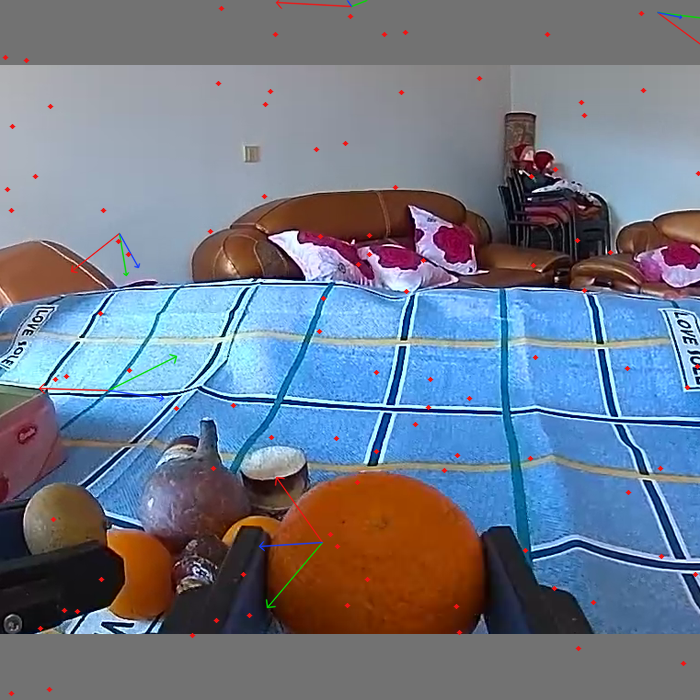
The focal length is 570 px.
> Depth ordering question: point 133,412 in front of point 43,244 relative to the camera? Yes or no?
yes
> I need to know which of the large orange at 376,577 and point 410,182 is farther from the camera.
point 410,182
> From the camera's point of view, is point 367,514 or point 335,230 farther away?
point 335,230
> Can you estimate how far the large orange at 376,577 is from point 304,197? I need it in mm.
approximately 2948mm
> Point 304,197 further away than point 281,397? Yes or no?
yes
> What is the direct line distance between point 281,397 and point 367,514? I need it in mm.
approximately 294mm
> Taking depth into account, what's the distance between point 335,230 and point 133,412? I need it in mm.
approximately 2584mm
